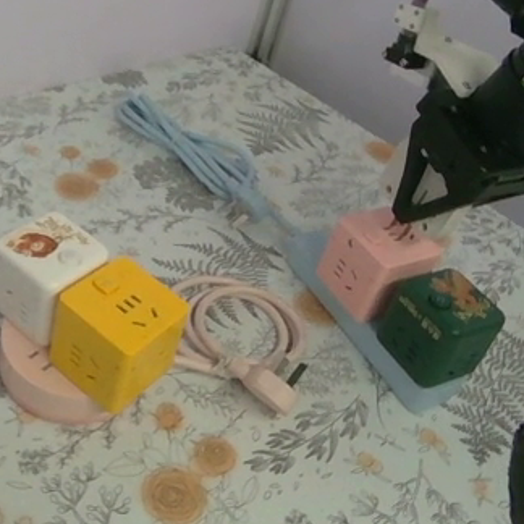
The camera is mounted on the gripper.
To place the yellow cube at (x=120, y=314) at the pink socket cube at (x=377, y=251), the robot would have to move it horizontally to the right in the image.
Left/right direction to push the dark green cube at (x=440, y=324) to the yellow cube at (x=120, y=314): left.
